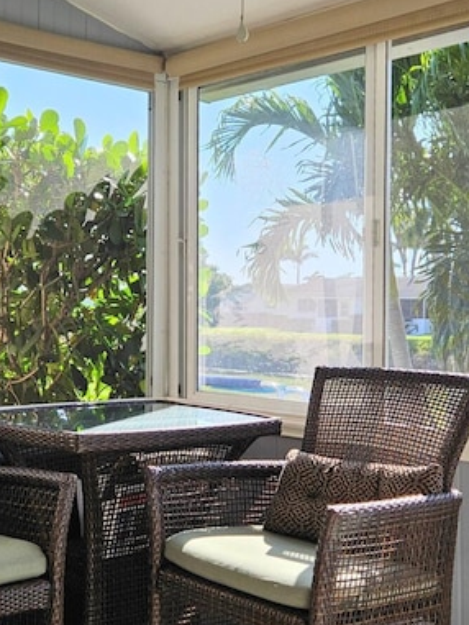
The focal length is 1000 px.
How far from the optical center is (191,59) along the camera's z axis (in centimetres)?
358

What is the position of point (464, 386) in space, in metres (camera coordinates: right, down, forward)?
(0.57, 0.18, 2.51)

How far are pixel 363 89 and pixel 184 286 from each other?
1.01m

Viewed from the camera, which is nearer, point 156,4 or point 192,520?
point 192,520

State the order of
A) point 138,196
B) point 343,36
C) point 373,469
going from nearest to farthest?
point 373,469, point 343,36, point 138,196

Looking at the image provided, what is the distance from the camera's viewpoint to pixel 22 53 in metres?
3.27

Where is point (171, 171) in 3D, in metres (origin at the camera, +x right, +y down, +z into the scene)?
(-0.24, -0.53, 3.76)

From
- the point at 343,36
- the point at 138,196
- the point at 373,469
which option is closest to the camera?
the point at 373,469

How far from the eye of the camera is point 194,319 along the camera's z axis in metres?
3.70

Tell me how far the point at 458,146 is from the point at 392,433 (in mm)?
869

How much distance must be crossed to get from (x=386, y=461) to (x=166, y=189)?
1.56m

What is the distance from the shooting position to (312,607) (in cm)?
208

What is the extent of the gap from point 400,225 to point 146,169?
43.5 inches

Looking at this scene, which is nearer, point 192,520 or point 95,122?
point 192,520

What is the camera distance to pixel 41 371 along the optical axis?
3.35 meters

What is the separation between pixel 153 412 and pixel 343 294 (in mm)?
713

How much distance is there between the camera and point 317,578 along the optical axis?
2084 millimetres

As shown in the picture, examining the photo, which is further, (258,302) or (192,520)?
(258,302)

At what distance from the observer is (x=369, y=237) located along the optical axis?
3.12 metres

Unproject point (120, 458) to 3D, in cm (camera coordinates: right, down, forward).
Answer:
(-31, 40, 269)

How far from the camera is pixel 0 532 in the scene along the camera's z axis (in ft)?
8.39

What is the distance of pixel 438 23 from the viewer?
2.89 metres

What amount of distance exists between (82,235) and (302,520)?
1.44m
